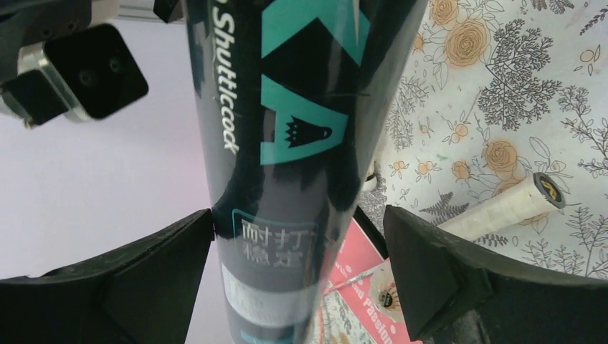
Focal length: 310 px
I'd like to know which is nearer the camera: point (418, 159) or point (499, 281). point (499, 281)
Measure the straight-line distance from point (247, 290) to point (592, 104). approximately 25.6 centimetres
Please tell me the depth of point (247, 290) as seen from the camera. approximately 14.9 centimetres
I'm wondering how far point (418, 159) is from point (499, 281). approximately 29.0 centimetres
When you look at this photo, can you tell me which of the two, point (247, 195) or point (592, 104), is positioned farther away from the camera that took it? point (592, 104)
